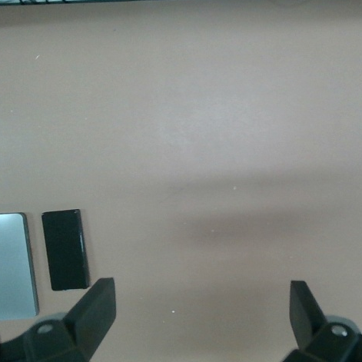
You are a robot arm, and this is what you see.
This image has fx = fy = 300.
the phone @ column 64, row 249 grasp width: 7.5 cm
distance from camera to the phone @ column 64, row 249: 57.3 cm
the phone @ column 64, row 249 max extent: 15.7 cm
